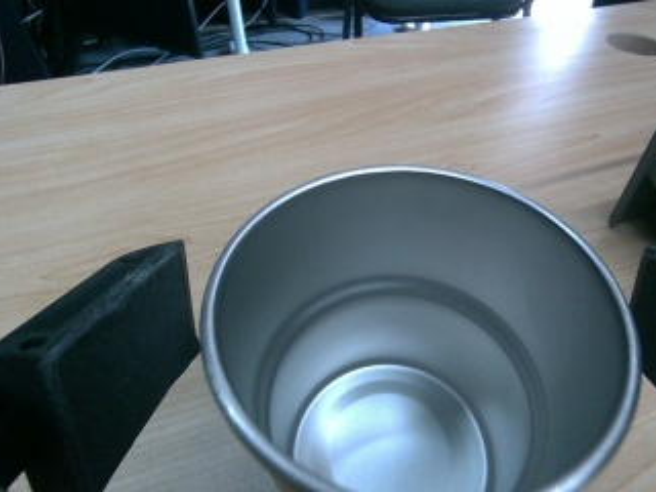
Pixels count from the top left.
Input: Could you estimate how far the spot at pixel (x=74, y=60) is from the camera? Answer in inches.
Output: approx. 63.5 inches
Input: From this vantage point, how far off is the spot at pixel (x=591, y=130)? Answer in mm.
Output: approx. 267 millimetres
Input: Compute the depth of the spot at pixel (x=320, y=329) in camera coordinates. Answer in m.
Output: approx. 0.124 metres
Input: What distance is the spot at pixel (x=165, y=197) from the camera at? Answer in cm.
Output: approx. 23.6 centimetres
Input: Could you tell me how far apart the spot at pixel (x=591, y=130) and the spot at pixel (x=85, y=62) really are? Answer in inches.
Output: approx. 74.9 inches
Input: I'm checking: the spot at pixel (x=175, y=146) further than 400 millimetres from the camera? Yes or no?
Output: no
